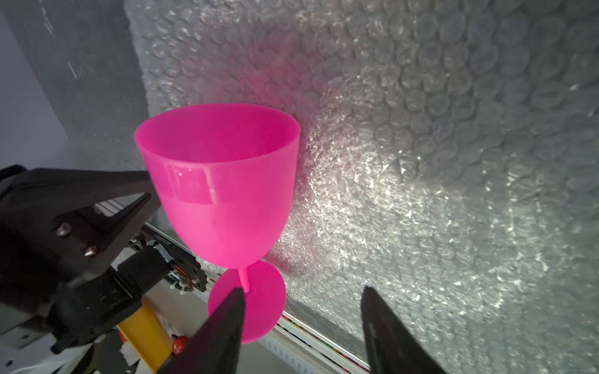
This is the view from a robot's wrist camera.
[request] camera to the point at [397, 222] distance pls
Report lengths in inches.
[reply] about 5.5 inches
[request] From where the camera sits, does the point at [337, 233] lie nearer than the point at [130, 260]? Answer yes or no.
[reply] yes
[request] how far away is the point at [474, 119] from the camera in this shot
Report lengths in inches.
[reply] about 3.9 inches
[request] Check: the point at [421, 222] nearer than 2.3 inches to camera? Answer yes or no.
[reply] no
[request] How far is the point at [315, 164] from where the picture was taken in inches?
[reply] about 6.0 inches
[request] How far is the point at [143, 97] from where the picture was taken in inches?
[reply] about 8.7 inches
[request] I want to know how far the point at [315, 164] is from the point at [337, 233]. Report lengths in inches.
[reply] about 2.3 inches
